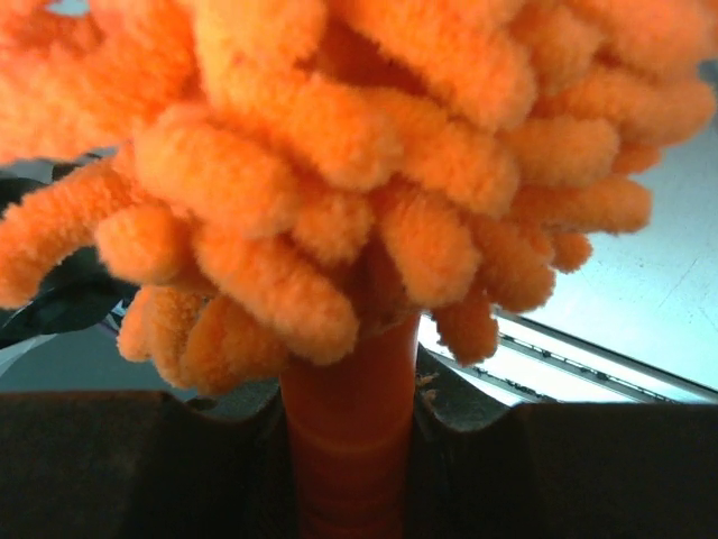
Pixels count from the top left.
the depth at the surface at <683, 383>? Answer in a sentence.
In camera coordinates, the surface at <683, 383> has a depth of 26.7 centimetres.
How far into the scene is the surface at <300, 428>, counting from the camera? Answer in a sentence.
From the viewpoint of this photo, the surface at <300, 428> is 8.2 centimetres away.
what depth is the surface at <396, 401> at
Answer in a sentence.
The z-distance from the camera to the surface at <396, 401> is 8.0 centimetres.
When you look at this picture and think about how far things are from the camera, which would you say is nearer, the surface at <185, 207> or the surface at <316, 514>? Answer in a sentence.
Of the surface at <316, 514> and the surface at <185, 207>, the one nearer the lens is the surface at <185, 207>.
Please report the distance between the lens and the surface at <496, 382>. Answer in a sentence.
The camera sees the surface at <496, 382> at a depth of 30.1 centimetres.
